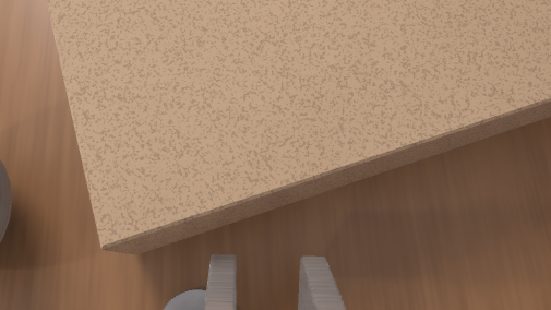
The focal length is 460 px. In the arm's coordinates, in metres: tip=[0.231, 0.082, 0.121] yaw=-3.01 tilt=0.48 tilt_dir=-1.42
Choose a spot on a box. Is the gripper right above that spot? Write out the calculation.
Box: at (318, 33)
Going straight down, the gripper lands at: (263, 283)
Error right in the image ≈ 0.014 m
Error up in the image ≈ 0.072 m
Image right, in the arm's axes = (cos(yaw), sin(yaw)) = (cos(-3.01), sin(-3.01)) = (-0.991, -0.131)
Image up, in the arm's axes = (-sin(yaw), cos(yaw)) = (0.131, -0.991)
Move = error right · image right + error up · image up = 0.014 · (-0.991, -0.131) + 0.072 · (0.131, -0.991) = (-0.004, -0.073) m
Target = tip + move = (0.231, 0.082) + (-0.004, -0.073) = (0.227, 0.009) m
Length of the move = √((-0.004)² + (-0.073)²) = 0.073 m
Lined up (within 0.02 m)? 0.073 ≥ 0.02, so no
